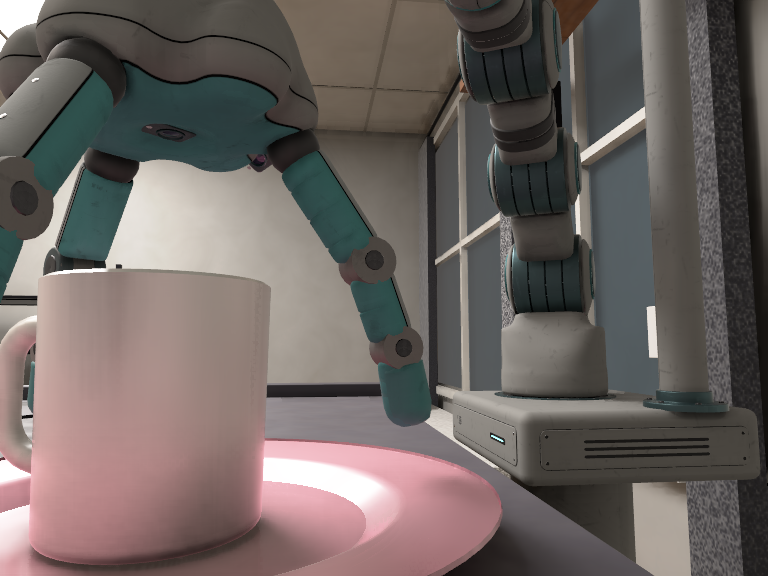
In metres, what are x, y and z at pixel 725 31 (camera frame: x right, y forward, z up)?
(0.686, 1.144, 0.516)

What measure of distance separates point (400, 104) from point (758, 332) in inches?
129.68

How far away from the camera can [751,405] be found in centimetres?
106.6

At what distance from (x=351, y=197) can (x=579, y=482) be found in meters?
0.498

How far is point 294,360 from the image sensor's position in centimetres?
429.0

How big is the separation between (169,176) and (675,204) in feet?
13.834

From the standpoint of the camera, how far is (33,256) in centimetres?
414.6

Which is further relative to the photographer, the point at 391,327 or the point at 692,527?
the point at 692,527

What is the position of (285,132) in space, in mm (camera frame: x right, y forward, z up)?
(-42, 242, 66)

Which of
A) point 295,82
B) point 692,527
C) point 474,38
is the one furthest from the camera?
point 692,527

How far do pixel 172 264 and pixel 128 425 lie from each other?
4.346 metres

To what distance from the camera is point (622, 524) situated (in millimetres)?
762

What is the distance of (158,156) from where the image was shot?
0.258 meters

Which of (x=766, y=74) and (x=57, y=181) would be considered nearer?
(x=57, y=181)

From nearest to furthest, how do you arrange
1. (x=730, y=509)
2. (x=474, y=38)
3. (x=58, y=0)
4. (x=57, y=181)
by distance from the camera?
(x=57, y=181) → (x=58, y=0) → (x=474, y=38) → (x=730, y=509)

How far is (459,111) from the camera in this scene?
3.345 metres

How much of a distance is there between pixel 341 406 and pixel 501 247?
1.776 metres

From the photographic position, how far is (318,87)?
3783 mm

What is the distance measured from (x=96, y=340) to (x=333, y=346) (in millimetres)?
4182

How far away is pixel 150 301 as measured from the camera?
18.8 cm

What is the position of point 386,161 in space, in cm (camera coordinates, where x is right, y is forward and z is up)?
(2.0, 453.9, 100.9)

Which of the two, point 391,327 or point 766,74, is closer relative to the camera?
point 391,327

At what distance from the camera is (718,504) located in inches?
43.10
